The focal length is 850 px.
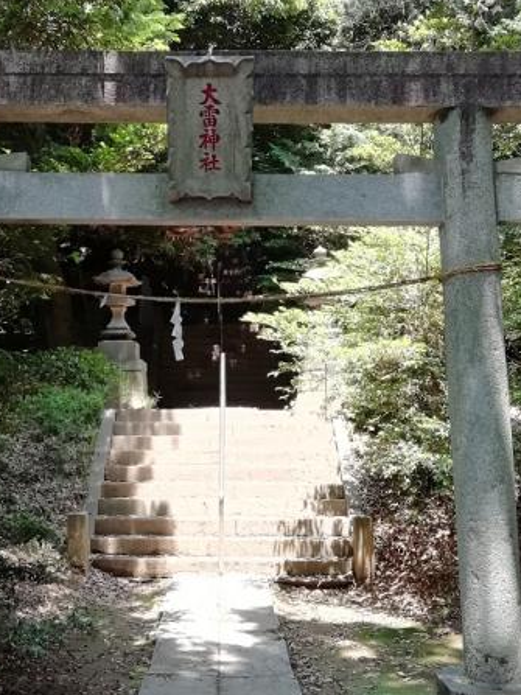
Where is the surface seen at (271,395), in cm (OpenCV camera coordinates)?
(26, 125, 2229)

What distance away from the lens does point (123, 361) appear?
629 inches

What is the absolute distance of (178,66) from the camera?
500 cm

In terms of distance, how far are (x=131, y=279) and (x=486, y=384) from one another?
11.9 meters

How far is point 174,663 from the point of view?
6993 mm

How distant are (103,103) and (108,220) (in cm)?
70

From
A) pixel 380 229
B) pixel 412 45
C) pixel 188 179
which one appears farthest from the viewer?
pixel 412 45

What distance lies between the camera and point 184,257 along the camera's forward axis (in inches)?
757

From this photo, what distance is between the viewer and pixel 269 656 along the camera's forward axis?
7.22 m

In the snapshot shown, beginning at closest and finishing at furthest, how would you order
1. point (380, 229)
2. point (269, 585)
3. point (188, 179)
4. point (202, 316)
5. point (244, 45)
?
point (188, 179)
point (269, 585)
point (380, 229)
point (244, 45)
point (202, 316)

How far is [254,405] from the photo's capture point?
71.9ft

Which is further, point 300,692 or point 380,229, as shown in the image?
point 380,229

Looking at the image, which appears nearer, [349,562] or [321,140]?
[349,562]

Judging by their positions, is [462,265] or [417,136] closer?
[462,265]

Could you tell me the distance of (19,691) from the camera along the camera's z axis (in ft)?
19.5

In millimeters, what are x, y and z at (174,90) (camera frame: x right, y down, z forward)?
(-510, -1525, 5015)

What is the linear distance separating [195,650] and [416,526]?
380cm

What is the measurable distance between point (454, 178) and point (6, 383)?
3.37 meters

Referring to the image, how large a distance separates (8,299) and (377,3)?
13698mm

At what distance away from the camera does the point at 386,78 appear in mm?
5119

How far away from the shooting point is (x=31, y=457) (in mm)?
11865

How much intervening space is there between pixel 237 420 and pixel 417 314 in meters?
3.98

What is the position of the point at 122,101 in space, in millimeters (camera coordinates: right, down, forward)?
(-834, -1480, 5062)
